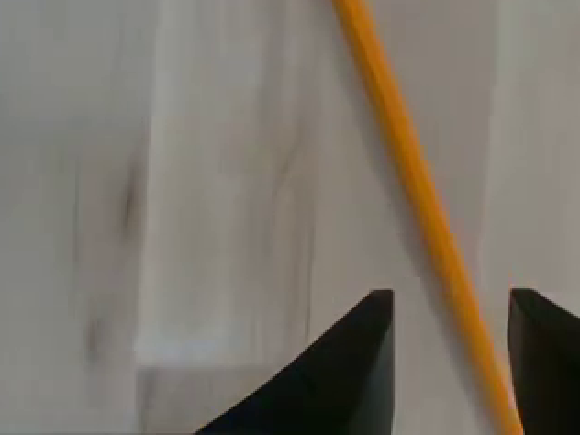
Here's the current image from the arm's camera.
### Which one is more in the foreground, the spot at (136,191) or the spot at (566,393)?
the spot at (566,393)

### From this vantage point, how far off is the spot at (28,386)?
172 mm

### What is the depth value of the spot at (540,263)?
170 mm

